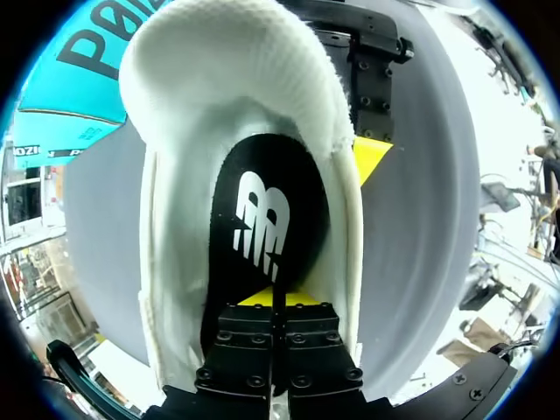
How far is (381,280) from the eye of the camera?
12.9 centimetres

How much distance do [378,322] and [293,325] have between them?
0.377ft

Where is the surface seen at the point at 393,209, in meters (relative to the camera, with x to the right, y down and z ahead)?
(0.083, -0.004, 0.120)

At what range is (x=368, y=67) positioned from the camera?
2.41 inches

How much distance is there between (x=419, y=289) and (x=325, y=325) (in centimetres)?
11.9

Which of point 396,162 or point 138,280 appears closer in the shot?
point 396,162

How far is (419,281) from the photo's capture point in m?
0.125

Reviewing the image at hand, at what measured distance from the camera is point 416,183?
11.4 centimetres

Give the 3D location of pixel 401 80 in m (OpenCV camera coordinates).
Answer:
(0.102, -0.115, 0.101)

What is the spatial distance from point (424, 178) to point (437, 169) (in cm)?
1.8

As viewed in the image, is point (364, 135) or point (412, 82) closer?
point (364, 135)

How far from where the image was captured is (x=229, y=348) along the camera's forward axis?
0.061 m

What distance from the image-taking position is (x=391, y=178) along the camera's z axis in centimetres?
11.7

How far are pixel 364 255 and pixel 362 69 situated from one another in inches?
4.83

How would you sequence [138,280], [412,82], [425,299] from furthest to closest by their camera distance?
[138,280]
[425,299]
[412,82]

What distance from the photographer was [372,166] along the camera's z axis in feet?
0.264

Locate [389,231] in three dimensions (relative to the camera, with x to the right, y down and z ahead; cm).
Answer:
(8.2, 1.2, 12.3)

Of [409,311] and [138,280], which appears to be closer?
[409,311]

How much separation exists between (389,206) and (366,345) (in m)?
0.142

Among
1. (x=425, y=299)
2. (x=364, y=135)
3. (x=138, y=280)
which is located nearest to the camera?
(x=364, y=135)

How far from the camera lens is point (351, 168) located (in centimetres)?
7.2

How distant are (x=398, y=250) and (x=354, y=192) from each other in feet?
0.291

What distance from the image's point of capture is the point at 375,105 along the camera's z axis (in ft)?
0.222
